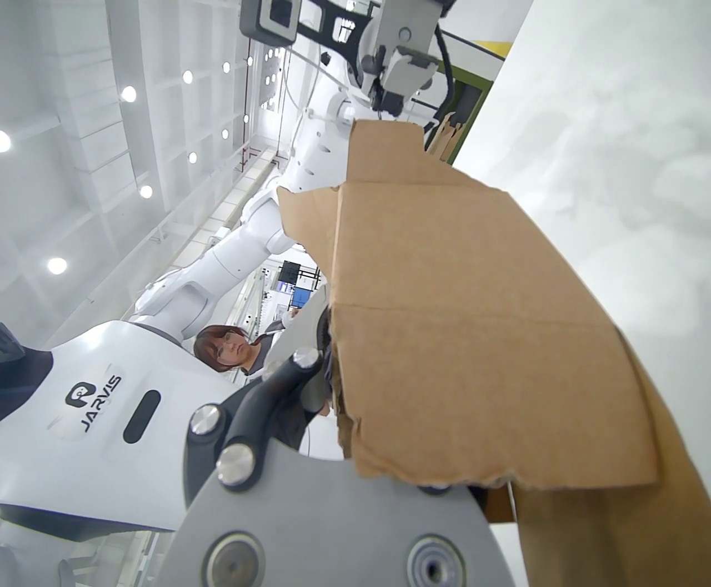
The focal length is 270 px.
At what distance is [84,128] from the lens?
338.7 centimetres

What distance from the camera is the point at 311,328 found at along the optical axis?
0.317 feet

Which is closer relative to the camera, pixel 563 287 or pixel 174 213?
pixel 563 287

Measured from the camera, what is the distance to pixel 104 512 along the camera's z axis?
0.907ft

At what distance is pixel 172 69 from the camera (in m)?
4.367

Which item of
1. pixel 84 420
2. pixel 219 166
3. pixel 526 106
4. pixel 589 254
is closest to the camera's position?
pixel 589 254

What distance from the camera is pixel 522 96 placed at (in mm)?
378

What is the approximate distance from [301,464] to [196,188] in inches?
279.54

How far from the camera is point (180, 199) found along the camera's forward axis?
5598mm

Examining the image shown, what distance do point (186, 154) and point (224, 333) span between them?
5868 millimetres

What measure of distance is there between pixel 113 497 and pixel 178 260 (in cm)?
639.5

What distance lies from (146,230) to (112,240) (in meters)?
0.781

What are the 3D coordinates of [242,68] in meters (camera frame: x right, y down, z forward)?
(-2.474, -4.936, 6.056)

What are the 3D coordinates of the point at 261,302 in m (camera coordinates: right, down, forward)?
(-1.912, 0.576, 5.882)

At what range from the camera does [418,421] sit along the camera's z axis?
1.94 inches

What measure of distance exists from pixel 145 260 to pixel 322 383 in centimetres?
627.4

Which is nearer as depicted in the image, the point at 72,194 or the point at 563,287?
the point at 563,287

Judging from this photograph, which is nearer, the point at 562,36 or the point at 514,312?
the point at 514,312

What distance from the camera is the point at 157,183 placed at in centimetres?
487.0

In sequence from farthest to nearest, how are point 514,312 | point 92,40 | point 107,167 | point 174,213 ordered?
point 174,213 → point 107,167 → point 92,40 → point 514,312

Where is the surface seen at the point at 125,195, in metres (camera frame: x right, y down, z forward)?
(-3.725, -1.348, 4.274)

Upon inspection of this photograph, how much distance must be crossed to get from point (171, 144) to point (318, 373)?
6424 millimetres

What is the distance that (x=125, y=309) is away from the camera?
4.547 meters
